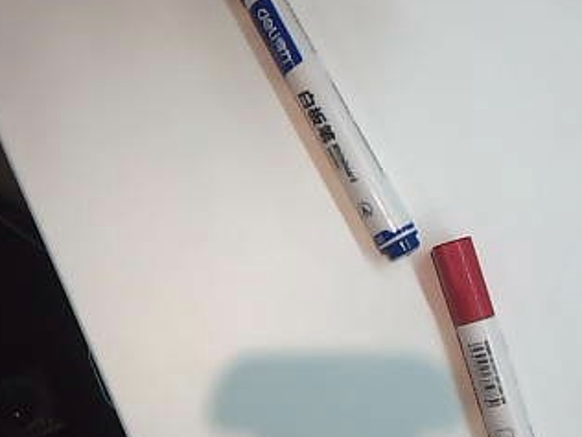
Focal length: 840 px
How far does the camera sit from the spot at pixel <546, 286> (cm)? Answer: 32.3 cm
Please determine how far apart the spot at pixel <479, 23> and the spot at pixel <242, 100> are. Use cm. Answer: 9.8 cm
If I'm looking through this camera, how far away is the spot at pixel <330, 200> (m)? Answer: 0.324 m
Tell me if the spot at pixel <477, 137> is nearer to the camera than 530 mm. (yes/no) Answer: yes
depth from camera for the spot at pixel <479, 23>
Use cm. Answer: 33.8 cm
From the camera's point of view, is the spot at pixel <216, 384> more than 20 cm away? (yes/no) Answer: yes
